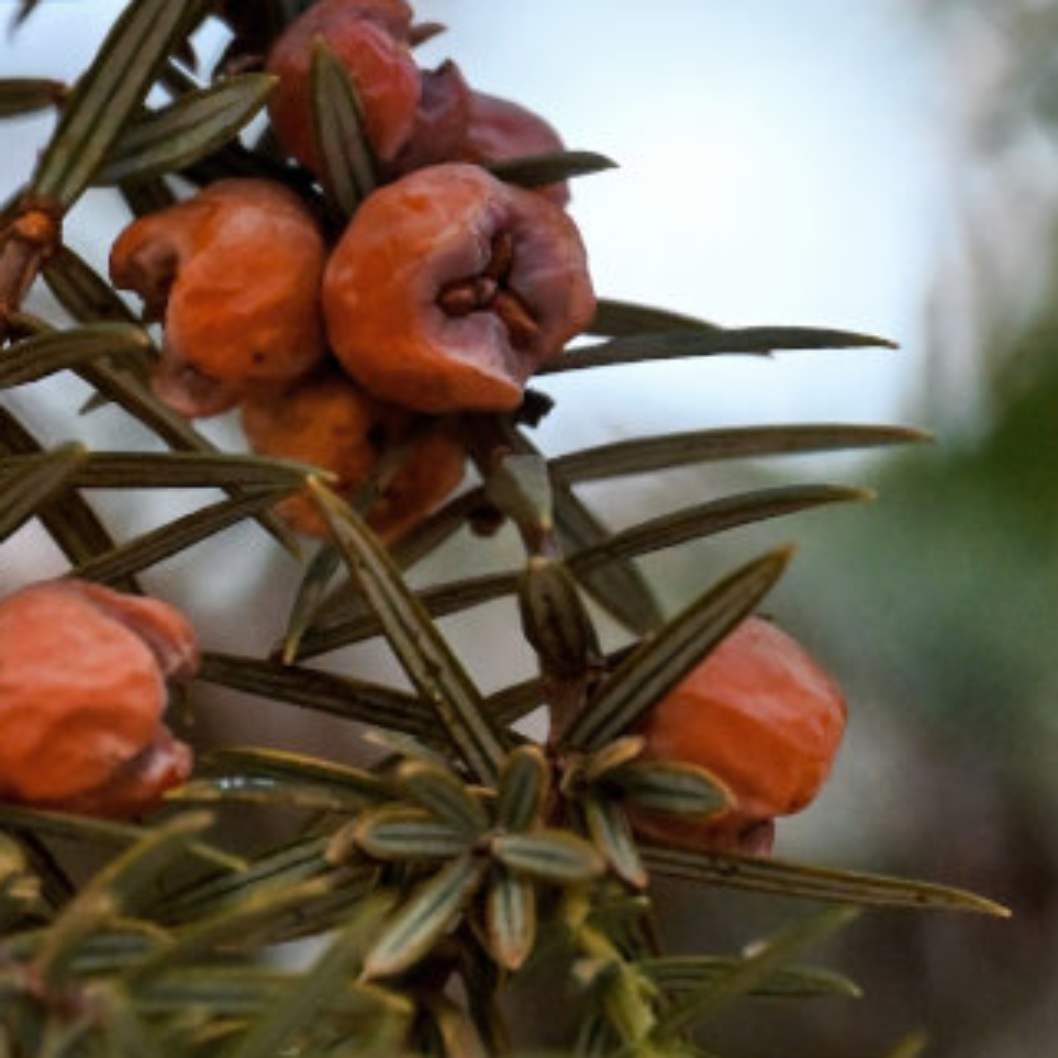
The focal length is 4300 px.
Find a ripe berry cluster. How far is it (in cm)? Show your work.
Location: (360, 407)
Edge pixels: (156, 802), (407, 4)
Apparent span = √((407 - 156)² + (802 - 4)²) = 837 px
True span ≈ 3.2 cm
Depth = focal length · true span / apparent span = 4300 · 3.2 / 837 = 16.4 cm
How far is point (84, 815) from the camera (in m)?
0.16
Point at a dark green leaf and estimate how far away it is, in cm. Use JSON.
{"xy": [133, 60], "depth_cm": 17.4}
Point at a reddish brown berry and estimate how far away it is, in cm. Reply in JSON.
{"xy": [453, 291], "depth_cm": 16.5}
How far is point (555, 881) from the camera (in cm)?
15.6
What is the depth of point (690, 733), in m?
0.16
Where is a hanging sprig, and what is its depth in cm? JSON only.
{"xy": [268, 802], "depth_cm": 15.8}
